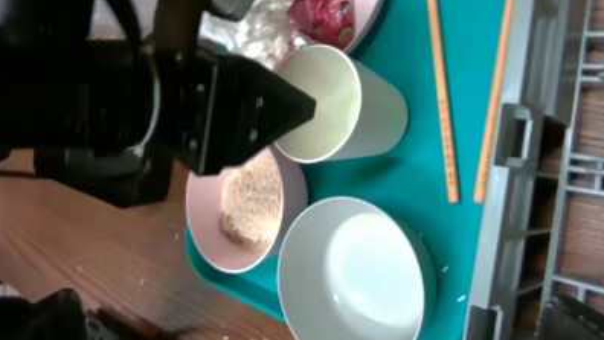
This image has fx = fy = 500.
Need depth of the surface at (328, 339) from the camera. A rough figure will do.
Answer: 37 centimetres
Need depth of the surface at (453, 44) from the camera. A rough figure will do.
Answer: 35 centimetres
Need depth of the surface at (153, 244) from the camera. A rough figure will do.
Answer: 57 centimetres
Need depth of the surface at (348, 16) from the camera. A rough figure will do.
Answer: 39 centimetres
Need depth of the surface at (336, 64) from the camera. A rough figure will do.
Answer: 31 centimetres
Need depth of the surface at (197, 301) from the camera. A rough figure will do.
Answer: 52 centimetres
